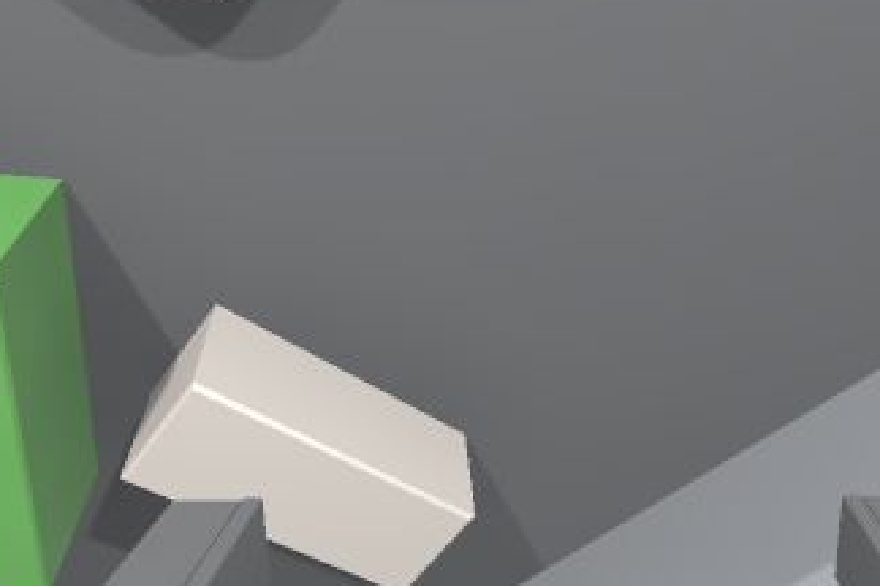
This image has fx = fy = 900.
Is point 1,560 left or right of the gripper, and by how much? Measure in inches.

left by 5

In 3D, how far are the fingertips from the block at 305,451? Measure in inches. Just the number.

4

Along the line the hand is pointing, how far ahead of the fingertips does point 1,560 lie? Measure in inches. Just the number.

3

